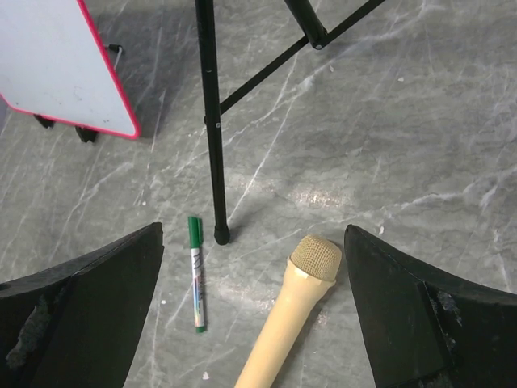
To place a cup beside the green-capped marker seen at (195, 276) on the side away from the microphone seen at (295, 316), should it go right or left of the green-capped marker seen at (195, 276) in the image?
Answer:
left
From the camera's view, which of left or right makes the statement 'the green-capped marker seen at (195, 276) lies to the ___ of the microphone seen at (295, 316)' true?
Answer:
left
